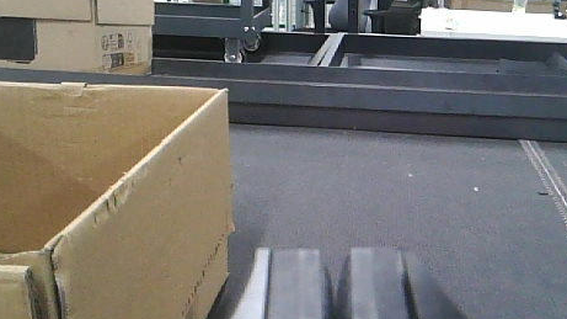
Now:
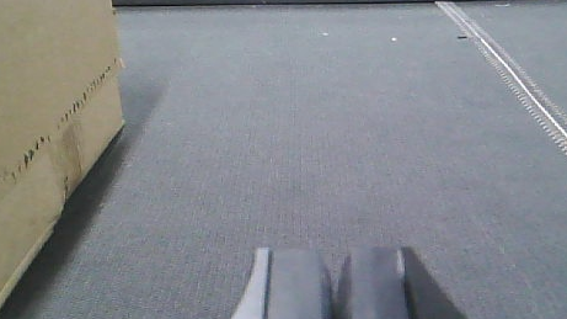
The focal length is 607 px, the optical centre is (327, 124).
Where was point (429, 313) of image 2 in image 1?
on the gripper
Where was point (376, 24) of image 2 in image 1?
[460, 166]
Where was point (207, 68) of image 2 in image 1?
[301, 211]
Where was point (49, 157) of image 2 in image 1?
out of view
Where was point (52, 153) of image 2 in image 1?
out of view
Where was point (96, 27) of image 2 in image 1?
[217, 206]
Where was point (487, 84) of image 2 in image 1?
[565, 261]
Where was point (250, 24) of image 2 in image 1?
[341, 155]
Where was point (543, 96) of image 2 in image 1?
out of view
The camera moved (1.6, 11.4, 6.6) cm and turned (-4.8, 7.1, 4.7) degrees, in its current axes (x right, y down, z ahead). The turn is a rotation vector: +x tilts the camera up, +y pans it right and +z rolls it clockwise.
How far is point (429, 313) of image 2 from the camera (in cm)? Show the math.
Same point in image 1: it moves with the camera, so can't triangulate
Depth: about 8.9 cm
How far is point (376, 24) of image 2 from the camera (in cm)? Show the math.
Same point in image 1: (460, 166)
Lens distortion: small
Without the rotation = (460, 166) rotated by (4.8, -7.1, -4.7) degrees = (384, 107)
Shift in y = 107 - 24 = 83 px
Pixels from centre = 107 - 124 = -17 px
Depth = (focal length * move down - pixels from centre * move ahead) / shift = (607 * 11.4 - (-17) * 6.6) / 83 = (6919.8 - (-112.2)) / 83 = 7032 / 83 = 84.7 cm
